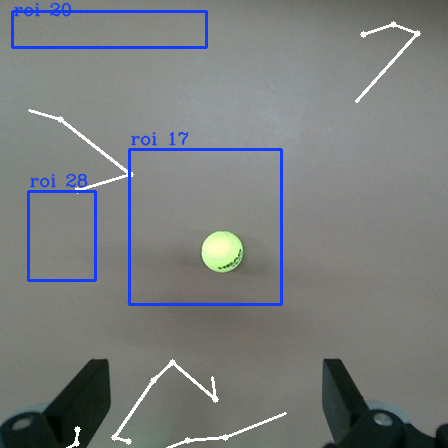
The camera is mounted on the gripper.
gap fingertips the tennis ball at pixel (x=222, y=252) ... 0.398 m
